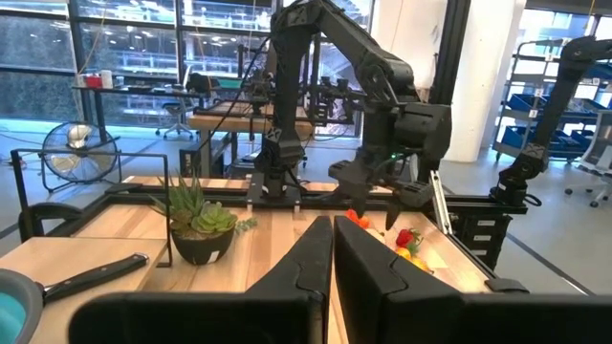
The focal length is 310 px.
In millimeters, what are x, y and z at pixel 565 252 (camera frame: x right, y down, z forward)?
(1875, 566, 2227)

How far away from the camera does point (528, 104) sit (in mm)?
3654

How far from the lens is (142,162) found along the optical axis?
3257mm

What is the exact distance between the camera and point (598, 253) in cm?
224.1

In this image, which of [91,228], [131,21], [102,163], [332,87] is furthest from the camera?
[131,21]

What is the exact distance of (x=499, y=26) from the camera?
11.198ft

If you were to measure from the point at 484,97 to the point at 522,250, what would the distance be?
2.094 m

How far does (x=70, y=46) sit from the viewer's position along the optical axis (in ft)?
11.975

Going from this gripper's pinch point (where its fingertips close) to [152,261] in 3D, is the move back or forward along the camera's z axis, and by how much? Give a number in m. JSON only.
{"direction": "forward", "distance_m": 0.312}

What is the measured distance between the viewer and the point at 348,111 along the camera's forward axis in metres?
2.053

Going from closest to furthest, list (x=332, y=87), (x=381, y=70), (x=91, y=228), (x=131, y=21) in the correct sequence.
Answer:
(x=381, y=70), (x=91, y=228), (x=332, y=87), (x=131, y=21)

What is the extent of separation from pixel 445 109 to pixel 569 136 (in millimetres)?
4521

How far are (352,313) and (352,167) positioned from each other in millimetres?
443

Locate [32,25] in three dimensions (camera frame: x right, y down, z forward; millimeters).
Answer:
(-3215, -1753, 3591)

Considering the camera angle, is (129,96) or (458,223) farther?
(129,96)

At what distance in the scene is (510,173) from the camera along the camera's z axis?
2.563ft

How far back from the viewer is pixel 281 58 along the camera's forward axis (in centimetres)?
61.1

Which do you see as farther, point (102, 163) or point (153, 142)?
point (153, 142)

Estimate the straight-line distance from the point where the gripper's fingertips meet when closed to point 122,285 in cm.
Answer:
37.0

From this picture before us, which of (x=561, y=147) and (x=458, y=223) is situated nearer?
(x=458, y=223)

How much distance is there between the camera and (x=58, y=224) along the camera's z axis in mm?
572

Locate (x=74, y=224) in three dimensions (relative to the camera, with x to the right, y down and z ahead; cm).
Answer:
(-42.9, 9.0, 56.3)

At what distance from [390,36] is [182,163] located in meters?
2.838

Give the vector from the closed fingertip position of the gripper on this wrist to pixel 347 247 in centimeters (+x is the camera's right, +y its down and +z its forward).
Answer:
(0.0, 0.0, -2.7)

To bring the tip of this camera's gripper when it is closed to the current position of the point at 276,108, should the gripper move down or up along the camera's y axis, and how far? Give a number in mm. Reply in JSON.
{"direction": "up", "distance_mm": 160}

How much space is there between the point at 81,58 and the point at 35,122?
3.353 ft

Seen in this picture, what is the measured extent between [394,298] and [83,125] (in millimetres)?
3498
